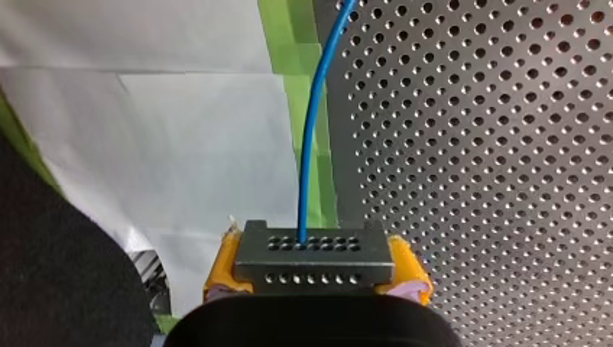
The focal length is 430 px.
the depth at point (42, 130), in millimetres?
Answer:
571mm
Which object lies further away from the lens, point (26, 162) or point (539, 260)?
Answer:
Point (26, 162)
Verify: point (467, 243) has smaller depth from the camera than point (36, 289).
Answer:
Yes
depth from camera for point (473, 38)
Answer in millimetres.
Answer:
350mm
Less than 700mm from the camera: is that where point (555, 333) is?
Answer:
Yes
